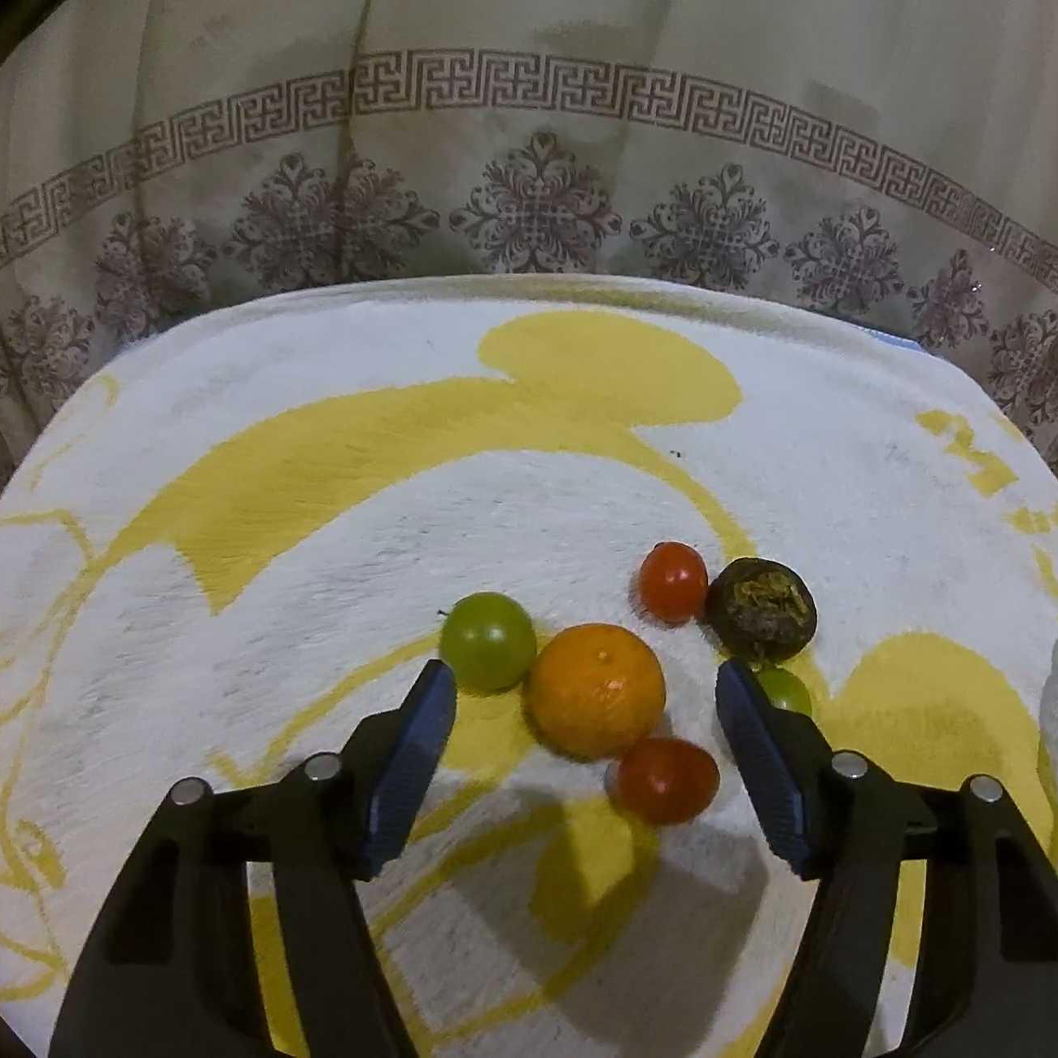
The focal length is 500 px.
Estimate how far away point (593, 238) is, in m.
0.374
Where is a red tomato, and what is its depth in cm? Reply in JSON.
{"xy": [666, 780], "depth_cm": 12.0}
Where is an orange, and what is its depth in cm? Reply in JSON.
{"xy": [596, 690], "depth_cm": 12.9}
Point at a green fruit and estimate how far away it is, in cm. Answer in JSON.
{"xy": [487, 640], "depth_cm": 14.1}
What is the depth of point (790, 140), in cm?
29.6
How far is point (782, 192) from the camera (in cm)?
33.9
